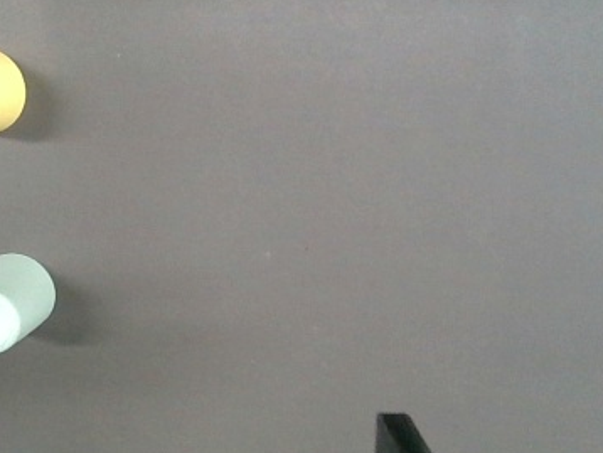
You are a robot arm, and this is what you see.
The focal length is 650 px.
> How far away does point (74, 364) sit from the point where this was shot in inches? Tell me briefly.
Roughly 24.1 in from the viewpoint.
> what is distance of point (117, 271) to the camera
(in inches) Tell me briefly.
Around 23.5 in.
> Need to know the nearer one: point (117, 115) or point (362, 408). Tell me briefly.
Should be point (117, 115).
> Let me check the distance from point (74, 364) to point (302, 98). (in inches) Tell me briefly.
It's about 13.1 in.
> What's the distance from my viewpoint to point (302, 98) in inches? Tell me briefly.
Approximately 23.1 in.
